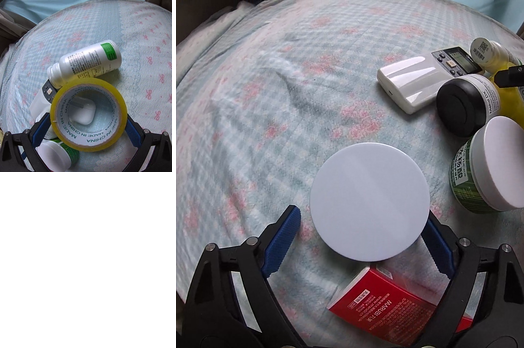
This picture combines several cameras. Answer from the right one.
Query: Estimate how far from the lens the white cap at (x=496, y=166) is.
Result: 7 centimetres
Query: Which one is closer to the lens, the red box at (x=386, y=302) or the bedspread at (x=252, y=121), in this image?
Result: the red box
Query: Of the round white lid at (x=370, y=202) and the remote control at (x=456, y=60), which lies nearer to the camera?
Result: the round white lid
Query: How far are the remote control at (x=456, y=60) and the white power bank at (x=410, y=83) from each other?
Result: 9 centimetres
Query: Which one's nearer, the black-capped jar at (x=463, y=107) or the white power bank at (x=410, y=83)?
Result: the black-capped jar
Query: How far apart are the round white lid at (x=370, y=202) and the bedspread at (x=252, y=121) in real space, point to point?
Result: 17 centimetres
Query: How far away from the viewer does point (x=253, y=171) sit?
Result: 15 centimetres
Query: which is nearer, point (x=322, y=204) or point (x=315, y=119)
Result: point (x=322, y=204)
